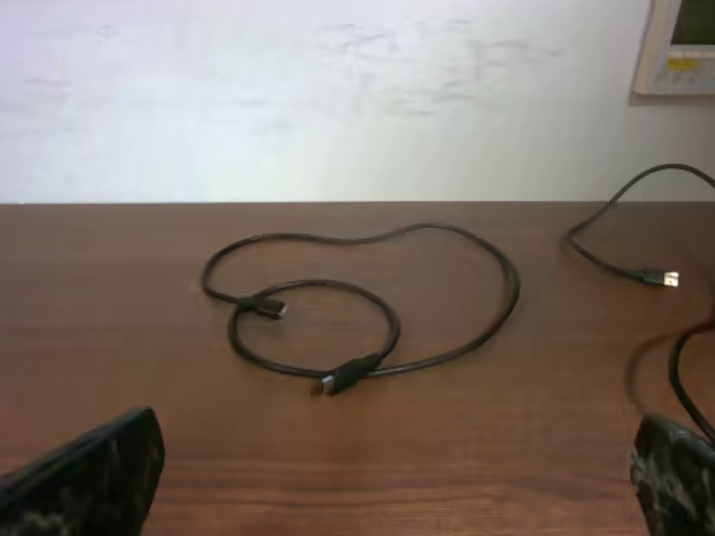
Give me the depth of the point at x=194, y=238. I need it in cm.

Estimated at 54.6 cm.

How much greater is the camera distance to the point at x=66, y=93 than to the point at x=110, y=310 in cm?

by 13.4 cm

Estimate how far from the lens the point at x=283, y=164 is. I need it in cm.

Close to 60.3 cm.

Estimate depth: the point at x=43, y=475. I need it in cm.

Looks like 7.0 cm.

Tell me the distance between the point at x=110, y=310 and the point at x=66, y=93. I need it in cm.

About 29.1 cm apart.

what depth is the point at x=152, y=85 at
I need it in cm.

About 56.0 cm.

